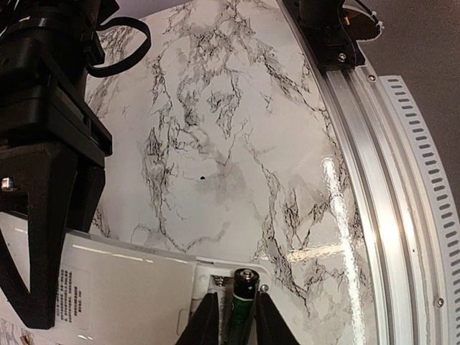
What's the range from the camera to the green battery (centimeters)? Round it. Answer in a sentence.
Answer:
It's 9 cm away.
